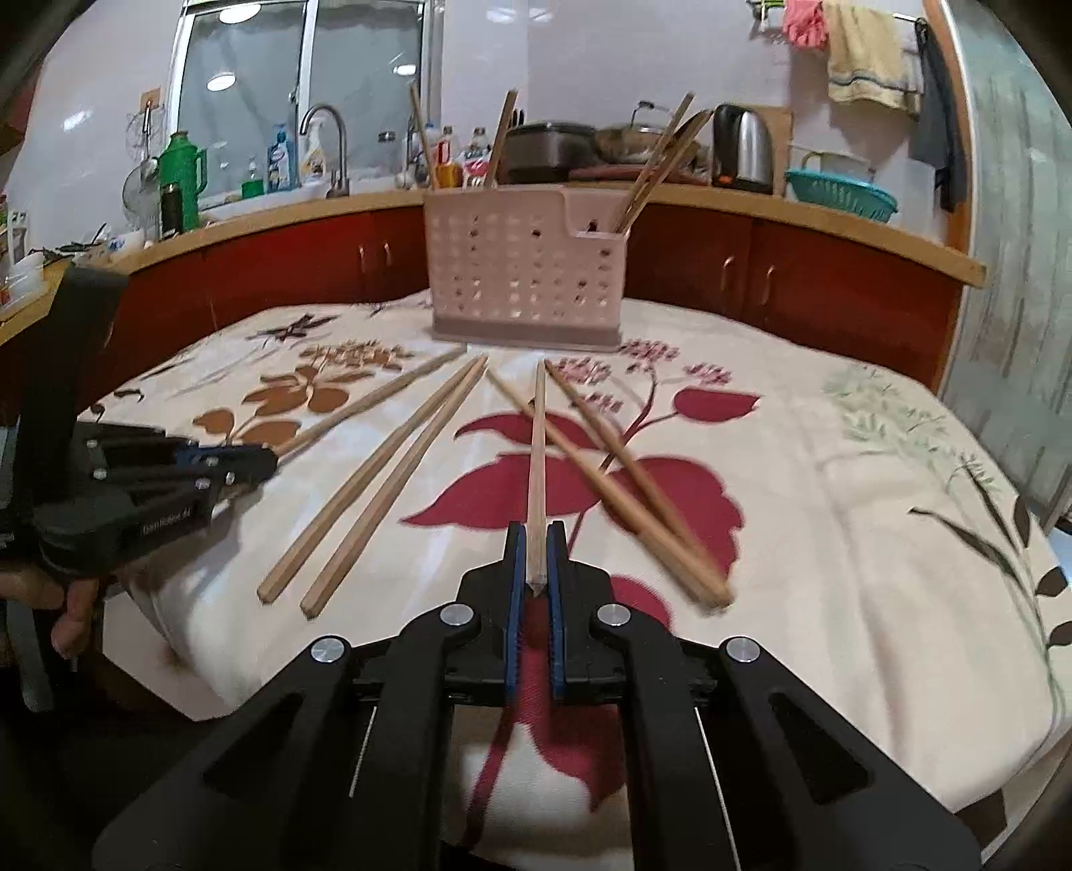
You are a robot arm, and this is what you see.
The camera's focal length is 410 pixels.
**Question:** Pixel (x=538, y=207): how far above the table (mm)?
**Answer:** Its height is 127 mm.

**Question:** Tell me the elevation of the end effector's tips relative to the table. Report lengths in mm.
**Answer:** The tips are 29 mm up.

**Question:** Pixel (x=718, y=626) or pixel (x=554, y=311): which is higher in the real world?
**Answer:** Pixel (x=554, y=311) is higher.

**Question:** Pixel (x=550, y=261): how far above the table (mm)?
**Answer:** Its height is 80 mm.

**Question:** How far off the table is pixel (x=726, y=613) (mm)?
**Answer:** It's 0 mm up.

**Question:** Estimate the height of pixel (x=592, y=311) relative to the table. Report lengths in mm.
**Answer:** Its height is 37 mm.

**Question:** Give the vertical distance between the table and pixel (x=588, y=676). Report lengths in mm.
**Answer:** Its height is 54 mm.

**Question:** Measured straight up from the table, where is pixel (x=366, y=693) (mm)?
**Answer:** It's 51 mm up.

